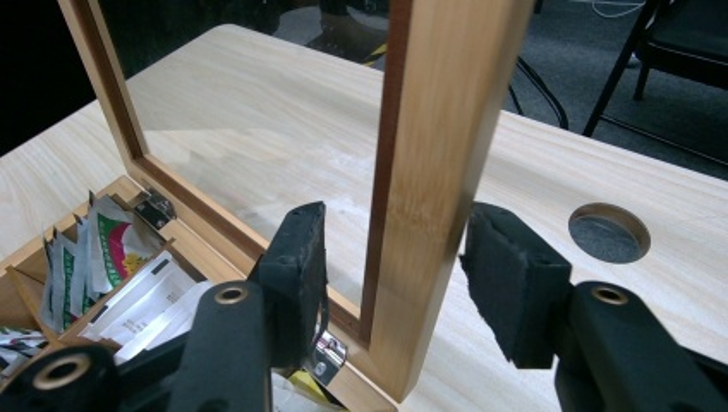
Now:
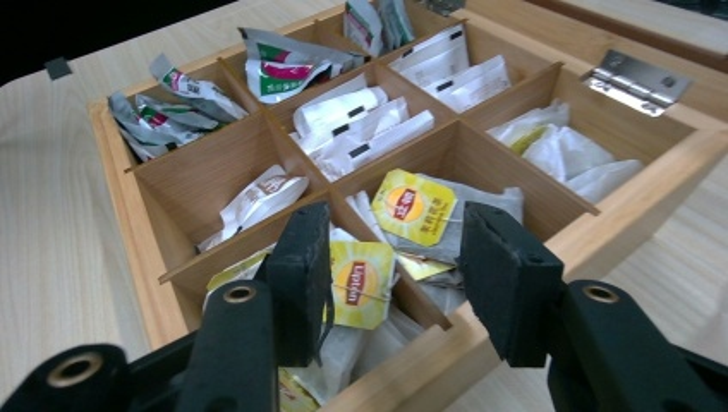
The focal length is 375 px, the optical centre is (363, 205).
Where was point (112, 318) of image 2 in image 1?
out of view
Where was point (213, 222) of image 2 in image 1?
out of view
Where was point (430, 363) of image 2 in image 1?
out of view
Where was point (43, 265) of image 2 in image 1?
out of view
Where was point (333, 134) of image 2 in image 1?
out of view
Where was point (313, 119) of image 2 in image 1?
out of view
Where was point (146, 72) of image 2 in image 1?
out of view
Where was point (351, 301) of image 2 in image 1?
out of view
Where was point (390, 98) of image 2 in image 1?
hidden
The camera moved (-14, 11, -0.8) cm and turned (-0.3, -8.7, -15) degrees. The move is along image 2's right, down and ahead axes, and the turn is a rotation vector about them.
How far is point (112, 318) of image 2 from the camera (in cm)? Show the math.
In image 1: out of view, so can't triangulate
Estimated depth ≈ 20.9 cm
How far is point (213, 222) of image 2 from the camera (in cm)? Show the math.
In image 1: out of view, so can't triangulate
Estimated depth ≈ 21.6 cm
